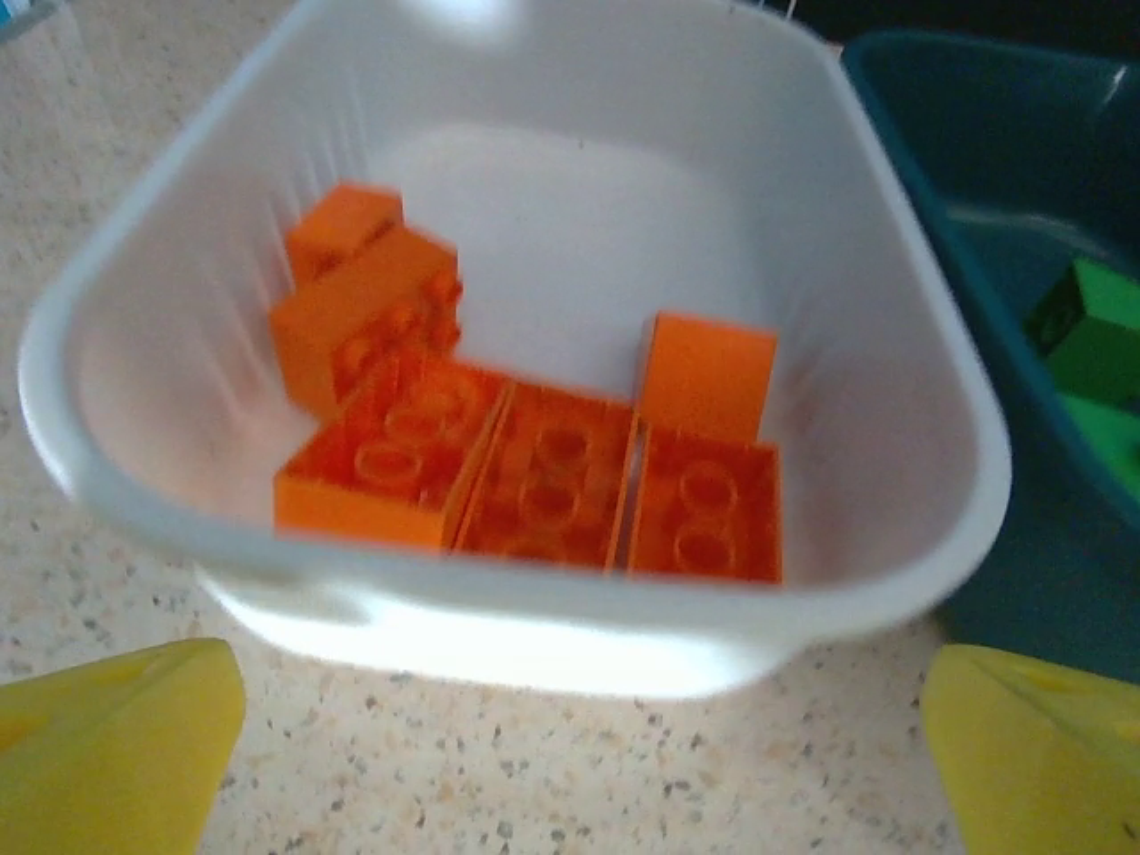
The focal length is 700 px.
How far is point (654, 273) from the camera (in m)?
0.245
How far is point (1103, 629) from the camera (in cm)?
12.3
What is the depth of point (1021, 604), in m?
0.137
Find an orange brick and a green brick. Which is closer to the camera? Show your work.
Orange brick: pixel (706, 517), depth ≈ 15.1 cm
Green brick: pixel (1082, 328), depth ≈ 20.8 cm
Depths: 15.1 < 20.8
Closer: orange brick
